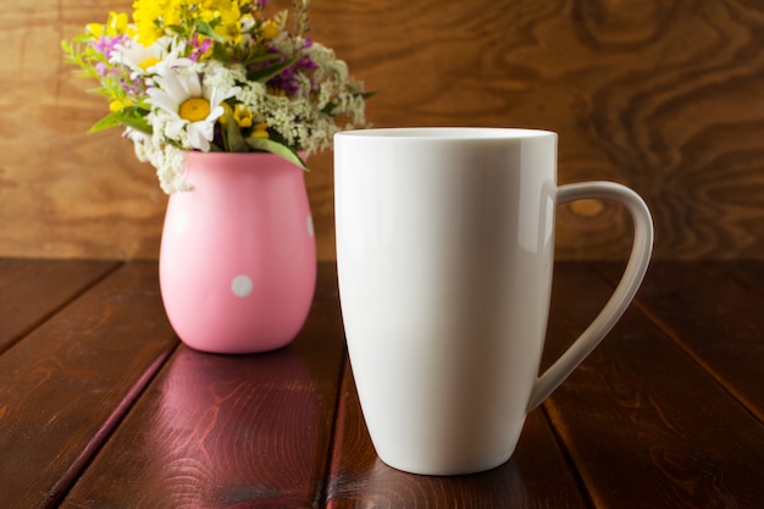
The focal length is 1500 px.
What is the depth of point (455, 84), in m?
0.953
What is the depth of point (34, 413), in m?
0.647
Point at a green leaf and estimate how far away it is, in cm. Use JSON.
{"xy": [123, 120], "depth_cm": 71.0}
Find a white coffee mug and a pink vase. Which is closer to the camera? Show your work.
White coffee mug: at (457, 287), depth ≈ 56.2 cm
Pink vase: at (239, 253), depth ≈ 73.1 cm
Depths: 56.2 < 73.1
Closer: white coffee mug
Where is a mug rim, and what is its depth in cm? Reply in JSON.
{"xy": [447, 132], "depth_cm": 61.6}
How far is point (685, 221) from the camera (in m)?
0.974
